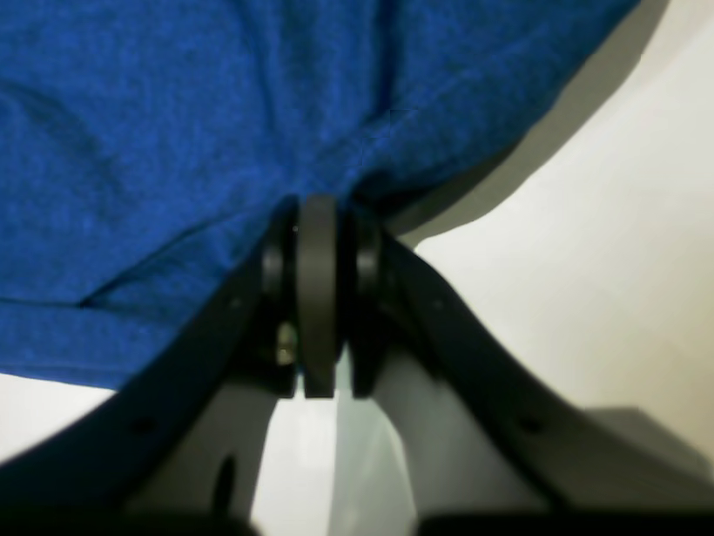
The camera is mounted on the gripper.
Depth comparison of the surface at (653,356) and the surface at (321,300): the farther is the surface at (653,356).
Depth comparison of the surface at (593,480) and the surface at (315,517): the farther is the surface at (315,517).
Depth comparison of the surface at (138,242) and the surface at (626,368): the farther is the surface at (138,242).
Measured from the camera, the surface at (481,227) is 13.1 centimeters away.
The 3D distance between the surface at (626,368) and the surface at (321,300) comes to 8.3 centimeters.
